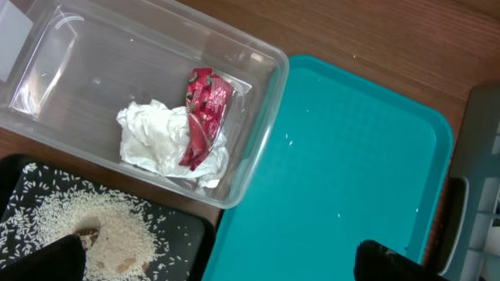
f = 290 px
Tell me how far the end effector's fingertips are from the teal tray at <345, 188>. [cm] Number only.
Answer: 37.3
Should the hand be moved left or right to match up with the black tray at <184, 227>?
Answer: left
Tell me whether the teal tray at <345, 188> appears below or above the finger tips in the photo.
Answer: Above
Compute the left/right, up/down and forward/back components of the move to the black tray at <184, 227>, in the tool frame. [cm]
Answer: 5.0 left, 18.9 down, 22.8 forward
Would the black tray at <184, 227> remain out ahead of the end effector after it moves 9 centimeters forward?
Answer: Yep
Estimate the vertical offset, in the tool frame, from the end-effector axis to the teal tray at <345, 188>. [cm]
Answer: 16.2 down
